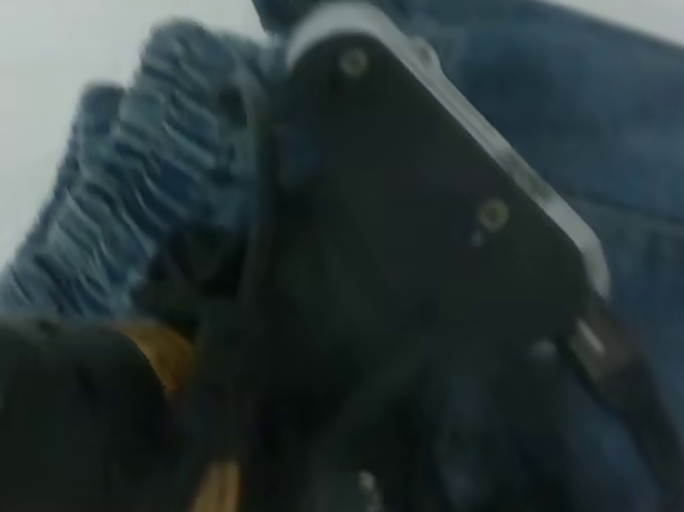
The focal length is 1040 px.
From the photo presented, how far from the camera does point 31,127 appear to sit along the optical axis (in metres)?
0.433

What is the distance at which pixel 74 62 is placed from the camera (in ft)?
1.390

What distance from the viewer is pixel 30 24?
1.429ft

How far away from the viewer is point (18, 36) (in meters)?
0.438

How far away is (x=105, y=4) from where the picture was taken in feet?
1.367

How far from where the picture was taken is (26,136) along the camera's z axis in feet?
1.426

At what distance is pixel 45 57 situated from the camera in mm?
431

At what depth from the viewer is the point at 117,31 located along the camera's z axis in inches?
16.27
